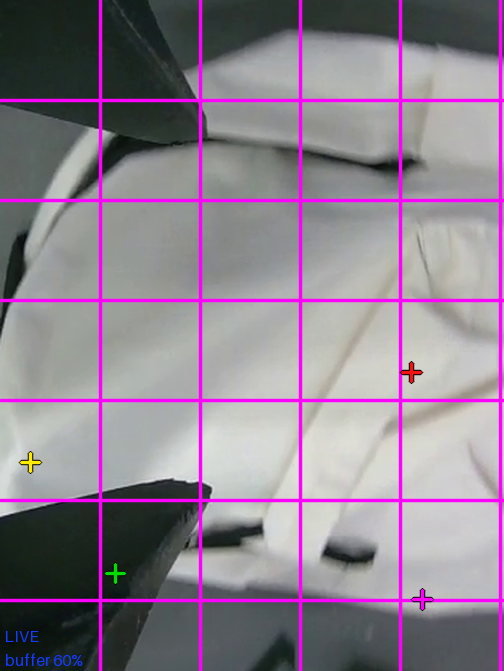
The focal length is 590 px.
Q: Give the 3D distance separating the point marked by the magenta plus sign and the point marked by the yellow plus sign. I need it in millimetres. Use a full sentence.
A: Measured in 3D, the distance from the point marked by the magenta plus sign to the point marked by the yellow plus sign is 321 mm.
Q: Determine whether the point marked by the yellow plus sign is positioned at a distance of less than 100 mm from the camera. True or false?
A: false
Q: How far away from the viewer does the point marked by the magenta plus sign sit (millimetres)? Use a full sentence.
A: The z-distance from the camera to the point marked by the magenta plus sign is 444 mm.
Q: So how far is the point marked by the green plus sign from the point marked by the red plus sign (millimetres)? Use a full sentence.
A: As the crow flies, the point marked by the green plus sign to the point marked by the red plus sign is 235 mm.
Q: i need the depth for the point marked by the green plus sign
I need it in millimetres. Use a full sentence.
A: Along the camera's viewing axis, the point marked by the green plus sign is 99 mm out.
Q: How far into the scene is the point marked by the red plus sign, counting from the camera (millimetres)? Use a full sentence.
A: In this image, the depth of the point marked by the red plus sign is roughly 307 mm.
